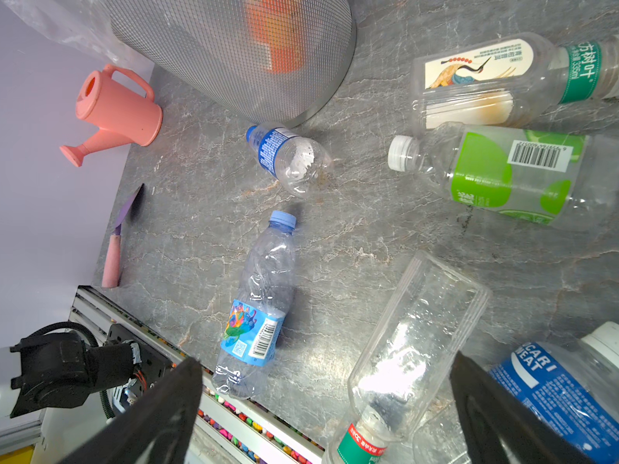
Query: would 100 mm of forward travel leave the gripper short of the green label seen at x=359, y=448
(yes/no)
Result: No
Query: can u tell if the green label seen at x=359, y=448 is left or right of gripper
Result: Right
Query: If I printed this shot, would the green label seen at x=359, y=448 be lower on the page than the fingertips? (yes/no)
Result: Yes
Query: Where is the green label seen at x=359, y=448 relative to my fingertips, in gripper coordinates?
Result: Right by 28 mm, down by 161 mm and forward by 50 mm
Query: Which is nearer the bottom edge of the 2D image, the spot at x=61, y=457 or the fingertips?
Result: The spot at x=61, y=457
